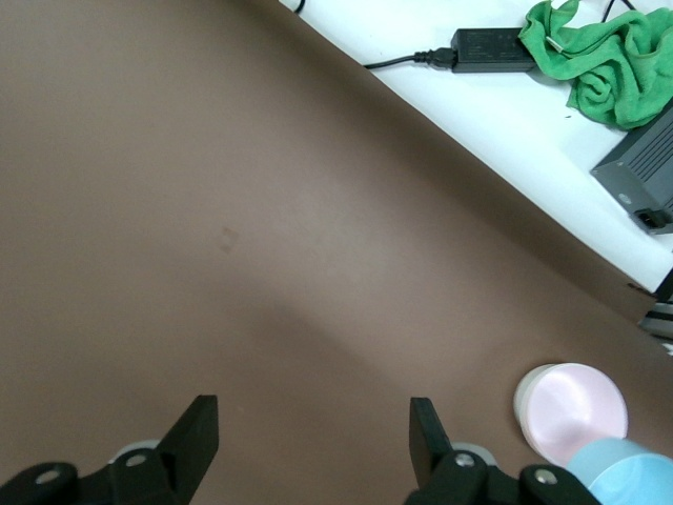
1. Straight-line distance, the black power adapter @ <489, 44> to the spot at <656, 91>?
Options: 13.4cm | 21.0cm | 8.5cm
21.0cm
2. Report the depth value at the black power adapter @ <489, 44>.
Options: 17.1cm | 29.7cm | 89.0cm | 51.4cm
51.4cm
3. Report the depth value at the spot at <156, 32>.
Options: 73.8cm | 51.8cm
51.8cm
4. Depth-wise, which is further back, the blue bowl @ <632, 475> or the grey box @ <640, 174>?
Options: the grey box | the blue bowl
the grey box
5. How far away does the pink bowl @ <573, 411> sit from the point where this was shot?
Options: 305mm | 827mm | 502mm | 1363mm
502mm
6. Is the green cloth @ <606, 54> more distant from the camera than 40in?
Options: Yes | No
No
